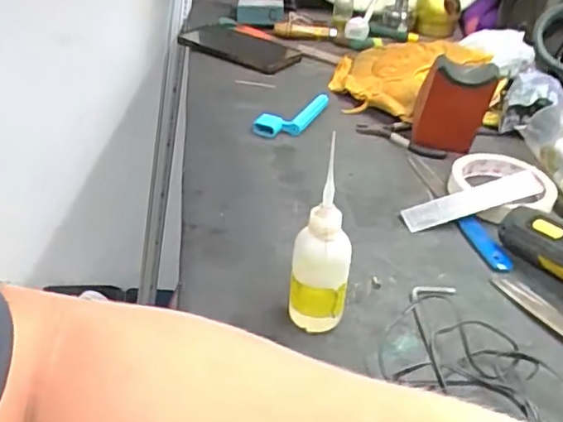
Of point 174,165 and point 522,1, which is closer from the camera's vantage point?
point 522,1

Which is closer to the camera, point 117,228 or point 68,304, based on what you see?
point 68,304

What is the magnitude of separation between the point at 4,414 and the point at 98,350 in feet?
0.16

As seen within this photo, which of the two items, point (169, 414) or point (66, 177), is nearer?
point (169, 414)

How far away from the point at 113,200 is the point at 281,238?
2.983 ft

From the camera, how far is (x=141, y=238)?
1.26m

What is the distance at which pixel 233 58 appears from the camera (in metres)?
0.81

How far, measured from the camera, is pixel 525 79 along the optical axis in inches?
27.67

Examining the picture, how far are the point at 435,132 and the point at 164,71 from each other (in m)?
0.53

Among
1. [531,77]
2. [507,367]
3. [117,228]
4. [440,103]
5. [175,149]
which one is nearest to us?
[507,367]

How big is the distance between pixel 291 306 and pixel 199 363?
133 millimetres

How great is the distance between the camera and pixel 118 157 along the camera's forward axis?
123.4 cm

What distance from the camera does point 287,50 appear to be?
2.762ft

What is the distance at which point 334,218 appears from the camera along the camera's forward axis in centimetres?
36.3

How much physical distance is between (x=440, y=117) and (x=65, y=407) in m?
0.47

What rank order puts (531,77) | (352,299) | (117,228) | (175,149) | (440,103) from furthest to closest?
1. (117,228)
2. (175,149)
3. (531,77)
4. (440,103)
5. (352,299)

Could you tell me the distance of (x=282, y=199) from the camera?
537mm

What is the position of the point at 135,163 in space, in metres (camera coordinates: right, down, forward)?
(-0.293, -0.096, 1.195)

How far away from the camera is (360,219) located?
0.51m

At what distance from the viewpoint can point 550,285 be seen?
0.46 m

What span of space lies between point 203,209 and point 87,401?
0.26m

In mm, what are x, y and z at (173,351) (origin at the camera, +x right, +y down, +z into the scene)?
(-51, 66, 278)

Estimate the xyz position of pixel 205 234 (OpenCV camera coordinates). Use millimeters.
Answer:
(-62, 19, 489)
